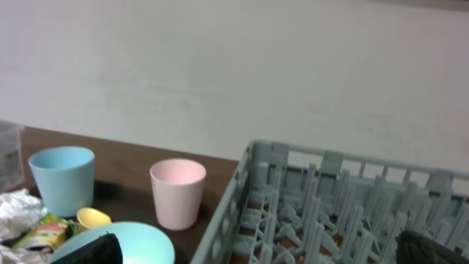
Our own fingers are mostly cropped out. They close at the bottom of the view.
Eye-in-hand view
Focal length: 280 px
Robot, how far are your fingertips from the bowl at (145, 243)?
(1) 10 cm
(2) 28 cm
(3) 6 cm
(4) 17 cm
2
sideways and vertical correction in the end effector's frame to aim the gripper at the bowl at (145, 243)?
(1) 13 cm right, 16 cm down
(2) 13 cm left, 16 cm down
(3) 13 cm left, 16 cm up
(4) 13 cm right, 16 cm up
2
